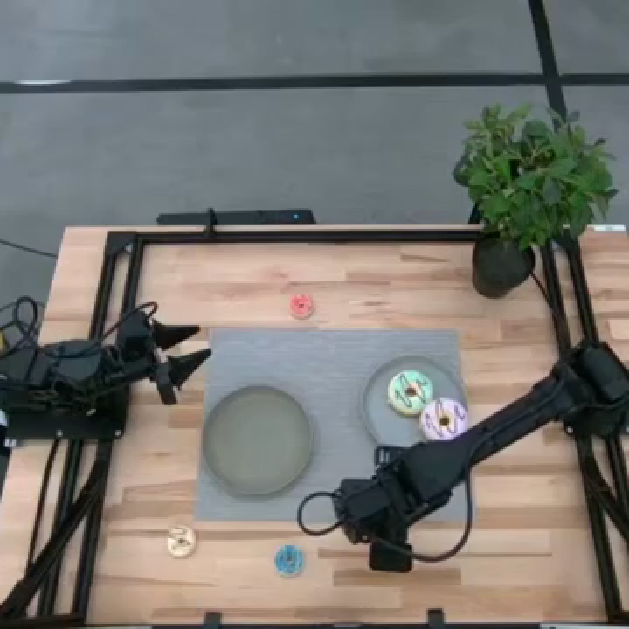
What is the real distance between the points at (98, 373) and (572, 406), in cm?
63.7
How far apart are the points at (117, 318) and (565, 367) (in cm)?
64.5
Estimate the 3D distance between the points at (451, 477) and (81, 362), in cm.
52.2
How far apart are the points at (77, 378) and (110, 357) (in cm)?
9.2
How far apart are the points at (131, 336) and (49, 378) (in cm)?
13.3
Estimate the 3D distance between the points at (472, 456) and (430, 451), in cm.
5.0
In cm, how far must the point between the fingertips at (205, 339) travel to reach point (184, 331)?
4.1
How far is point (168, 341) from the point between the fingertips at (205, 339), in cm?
6.7
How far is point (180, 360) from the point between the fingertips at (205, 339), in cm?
6.7
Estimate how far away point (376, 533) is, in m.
0.834
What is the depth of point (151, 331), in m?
0.925
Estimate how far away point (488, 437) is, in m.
0.666
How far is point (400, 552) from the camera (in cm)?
79.5
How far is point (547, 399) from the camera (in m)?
0.646
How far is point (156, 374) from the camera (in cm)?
83.2
